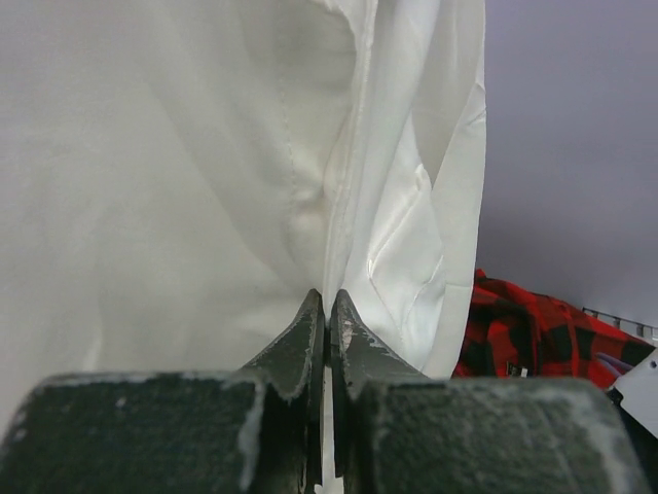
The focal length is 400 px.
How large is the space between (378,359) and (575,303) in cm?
67.9

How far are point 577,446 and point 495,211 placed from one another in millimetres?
662

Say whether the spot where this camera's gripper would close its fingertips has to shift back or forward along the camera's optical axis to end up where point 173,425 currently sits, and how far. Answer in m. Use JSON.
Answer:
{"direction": "back", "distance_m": 0.117}

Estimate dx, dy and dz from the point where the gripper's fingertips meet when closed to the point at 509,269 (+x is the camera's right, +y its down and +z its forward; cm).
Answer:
(29.7, 1.9, 52.6)

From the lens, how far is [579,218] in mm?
584

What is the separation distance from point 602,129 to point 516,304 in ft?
0.842

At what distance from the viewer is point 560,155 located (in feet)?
1.833

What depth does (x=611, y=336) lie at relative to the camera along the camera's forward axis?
50.4cm

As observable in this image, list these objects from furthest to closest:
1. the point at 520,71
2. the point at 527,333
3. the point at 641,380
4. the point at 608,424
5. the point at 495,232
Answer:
the point at 495,232
the point at 520,71
the point at 527,333
the point at 641,380
the point at 608,424

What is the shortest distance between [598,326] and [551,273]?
5.70 inches

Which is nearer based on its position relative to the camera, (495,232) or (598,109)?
(598,109)

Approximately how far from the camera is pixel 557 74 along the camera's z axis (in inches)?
20.33

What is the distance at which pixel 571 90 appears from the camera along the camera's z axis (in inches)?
20.33

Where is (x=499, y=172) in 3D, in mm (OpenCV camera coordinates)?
(251, -113, 612)

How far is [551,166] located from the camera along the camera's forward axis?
571mm

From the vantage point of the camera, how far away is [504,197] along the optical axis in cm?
62.5

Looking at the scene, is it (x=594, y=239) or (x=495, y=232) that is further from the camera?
(x=495, y=232)

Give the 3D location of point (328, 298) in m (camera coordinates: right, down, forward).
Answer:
(-0.002, 0.017, 0.131)

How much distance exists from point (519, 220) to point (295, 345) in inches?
24.32

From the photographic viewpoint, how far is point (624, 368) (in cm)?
48.7

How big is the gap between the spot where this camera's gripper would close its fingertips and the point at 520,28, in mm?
531

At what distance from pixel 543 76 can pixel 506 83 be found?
4.6 centimetres

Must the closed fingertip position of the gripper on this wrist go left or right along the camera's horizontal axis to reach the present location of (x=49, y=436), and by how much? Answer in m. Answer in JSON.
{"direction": "left", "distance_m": 0.020}

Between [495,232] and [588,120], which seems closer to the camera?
[588,120]

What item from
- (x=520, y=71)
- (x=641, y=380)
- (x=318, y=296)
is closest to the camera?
(x=318, y=296)

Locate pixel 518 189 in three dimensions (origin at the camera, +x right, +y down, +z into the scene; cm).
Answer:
(28.0, -8.6, 60.9)

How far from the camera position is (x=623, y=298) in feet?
1.980
